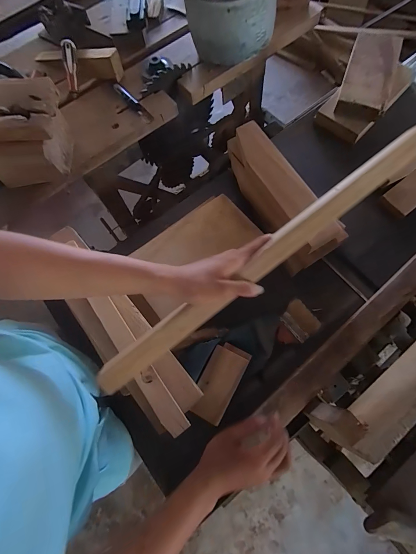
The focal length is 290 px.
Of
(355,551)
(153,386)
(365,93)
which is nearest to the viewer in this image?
(153,386)

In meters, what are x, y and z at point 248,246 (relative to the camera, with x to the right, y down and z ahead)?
(0.058, -0.042, 0.405)

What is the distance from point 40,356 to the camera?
1.291 ft

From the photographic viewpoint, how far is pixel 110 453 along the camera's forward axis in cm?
45.8

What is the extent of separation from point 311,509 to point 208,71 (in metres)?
1.65

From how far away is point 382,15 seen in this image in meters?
1.99

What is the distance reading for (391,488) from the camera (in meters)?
0.52

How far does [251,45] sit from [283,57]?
1.77 m

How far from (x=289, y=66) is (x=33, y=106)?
2156 millimetres

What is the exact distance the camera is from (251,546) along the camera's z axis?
109.4 cm

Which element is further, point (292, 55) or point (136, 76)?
point (292, 55)

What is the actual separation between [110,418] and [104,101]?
2.511ft

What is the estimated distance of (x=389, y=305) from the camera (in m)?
0.55

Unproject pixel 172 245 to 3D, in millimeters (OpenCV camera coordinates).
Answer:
(-74, -65, 612)

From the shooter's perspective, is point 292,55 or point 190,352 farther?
point 292,55

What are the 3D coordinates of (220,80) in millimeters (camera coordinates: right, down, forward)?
(36, -528, 790)

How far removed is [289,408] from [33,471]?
39.4cm

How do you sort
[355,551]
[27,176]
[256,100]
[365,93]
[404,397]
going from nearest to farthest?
[404,397] → [27,176] → [365,93] → [256,100] → [355,551]

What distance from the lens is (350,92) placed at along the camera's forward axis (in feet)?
2.43

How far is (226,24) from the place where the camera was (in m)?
0.66

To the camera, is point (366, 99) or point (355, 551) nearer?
point (366, 99)

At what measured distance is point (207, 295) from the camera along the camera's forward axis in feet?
1.19

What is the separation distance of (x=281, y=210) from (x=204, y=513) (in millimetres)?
567
